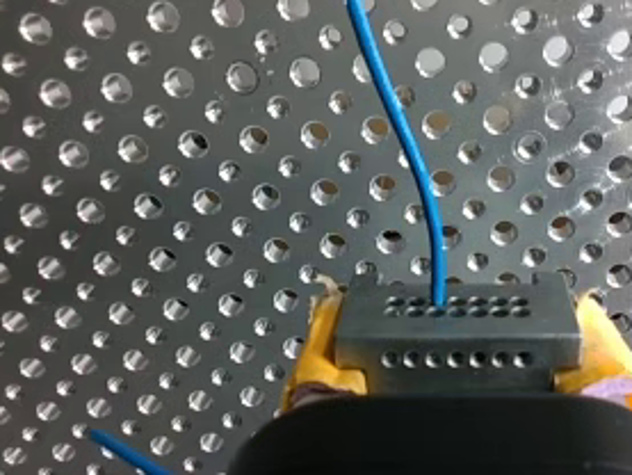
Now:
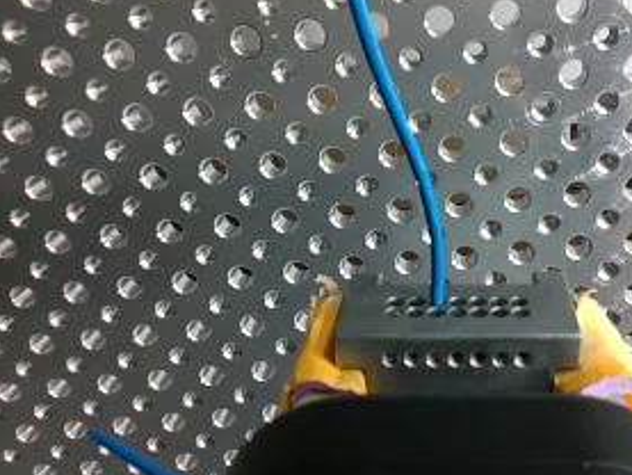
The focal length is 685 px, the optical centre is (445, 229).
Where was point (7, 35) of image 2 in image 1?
[7, 67]
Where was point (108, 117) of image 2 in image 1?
[104, 148]
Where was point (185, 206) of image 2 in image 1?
[179, 235]
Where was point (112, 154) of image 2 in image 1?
[108, 184]
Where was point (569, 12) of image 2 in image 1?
[555, 56]
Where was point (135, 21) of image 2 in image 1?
[133, 56]
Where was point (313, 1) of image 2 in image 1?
[309, 40]
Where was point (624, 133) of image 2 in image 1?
[607, 171]
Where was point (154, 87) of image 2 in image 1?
[150, 120]
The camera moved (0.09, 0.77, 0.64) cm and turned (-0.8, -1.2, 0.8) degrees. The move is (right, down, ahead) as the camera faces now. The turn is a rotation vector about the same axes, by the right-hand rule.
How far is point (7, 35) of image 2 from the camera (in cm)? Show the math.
Match in image 1: (7, 67)
Lens distortion: small
With the camera's turn undone = (7, 67) rotated by (0.8, 1.2, -0.8) degrees = (23, 65)
Disparity in y = 65 - 35 = 30 px
Pixels from centre = 65 - 229 = -164 px
Depth = (focal length · move down - pixels from centre · move ahead) / disparity = (685 · 0.77 - (-164) · 0.64) / 30 = (527.45 - (-104.96)) / 30 = 632.41 / 30 = 21.1 cm
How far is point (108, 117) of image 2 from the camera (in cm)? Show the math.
Match in image 1: (104, 148)
Lens distortion: small
With the camera's turn undone = (104, 148) rotated by (0.8, 1.2, -0.8) degrees = (120, 144)
Disparity in y = 144 - 117 = 27 px
Pixels from centre = 144 - 229 = -85 px
Depth = (focal length · move down - pixels from centre · move ahead) / disparity = (685 · 0.77 - (-85) · 0.64) / 27 = (527.45 - (-54.4)) / 27 = 581.85 / 27 = 21.6 cm
